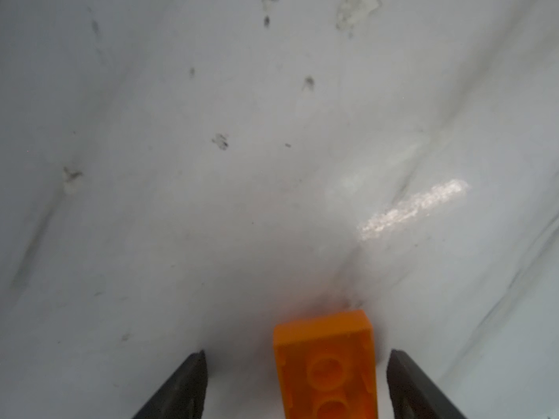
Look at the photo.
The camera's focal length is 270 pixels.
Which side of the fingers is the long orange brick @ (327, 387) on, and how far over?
right by 9 mm
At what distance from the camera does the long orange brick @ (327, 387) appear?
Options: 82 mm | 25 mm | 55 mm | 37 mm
82 mm
